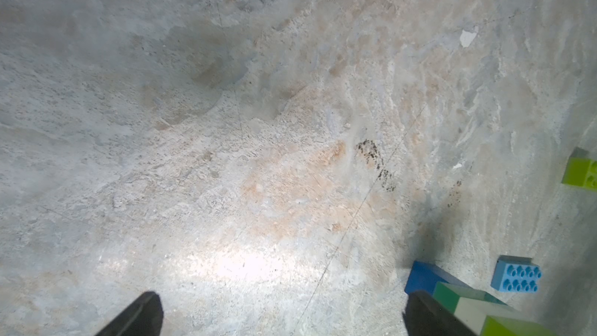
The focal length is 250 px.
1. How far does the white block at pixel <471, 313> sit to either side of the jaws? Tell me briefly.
137 mm right, roughly.
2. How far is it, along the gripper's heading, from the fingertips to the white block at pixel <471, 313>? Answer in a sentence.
That'd be 53 mm.
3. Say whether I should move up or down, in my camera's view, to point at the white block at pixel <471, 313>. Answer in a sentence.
Nudge it down.
